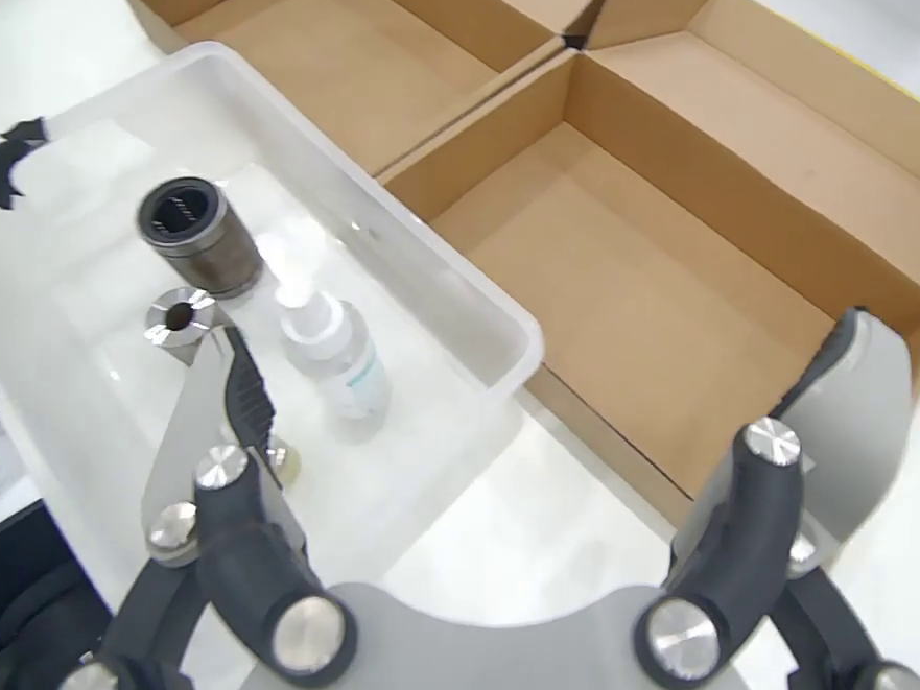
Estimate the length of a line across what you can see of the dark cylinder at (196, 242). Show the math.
Actual span ≈ 4.7 cm
Opposite edges: (173, 266), (231, 208)
Apparent span = sqrt((231 - 173)^2 + (266 - 208)^2) = 82 px
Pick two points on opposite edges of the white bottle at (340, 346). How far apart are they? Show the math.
Actual span ≈ 3.4 cm
Opposite edges: (295, 365), (367, 336)
Apparent span = sqrt((367 - 295)^2 + (365 - 336)^2) = 78 px
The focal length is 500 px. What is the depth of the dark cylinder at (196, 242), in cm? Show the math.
Distance = focal length * actual span / apparent span = 500 * 4.7 / 82 = 28.7 cm
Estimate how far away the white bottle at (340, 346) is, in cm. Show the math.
Distance = focal length * actual span / apparent span = 500 * 3.4 / 78 = 21.8 cm
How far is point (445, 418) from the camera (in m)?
0.32
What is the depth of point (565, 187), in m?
0.40
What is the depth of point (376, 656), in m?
0.06
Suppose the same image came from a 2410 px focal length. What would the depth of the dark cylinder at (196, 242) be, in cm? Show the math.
Distance = focal length * actual span / apparent span = 2410 * 4.7 / 82 = 138.1 cm
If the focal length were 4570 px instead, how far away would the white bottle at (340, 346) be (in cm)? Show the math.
Distance = focal length * actual span / apparent span = 4570 * 3.4 / 78 = 199.2 cm
